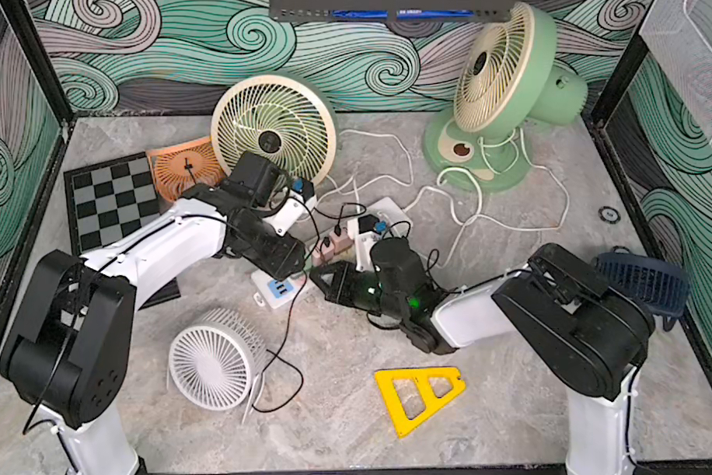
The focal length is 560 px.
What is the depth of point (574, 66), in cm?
118.8
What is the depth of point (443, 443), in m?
0.811
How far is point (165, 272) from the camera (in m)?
0.571
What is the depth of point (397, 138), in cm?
118.1
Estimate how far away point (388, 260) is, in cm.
76.3
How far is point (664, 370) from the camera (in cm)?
88.1
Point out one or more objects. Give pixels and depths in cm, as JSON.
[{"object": "white cable of round fan", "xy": [354, 185], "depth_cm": 109.8}, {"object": "white round desk fan", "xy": [214, 364], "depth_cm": 78.7}, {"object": "yellow triangle ruler", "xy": [432, 404], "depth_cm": 83.3}, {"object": "green pedestal desk fan", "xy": [509, 85], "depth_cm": 88.0}]
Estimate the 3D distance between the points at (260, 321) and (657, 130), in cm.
83.1
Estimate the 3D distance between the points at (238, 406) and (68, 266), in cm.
39.6
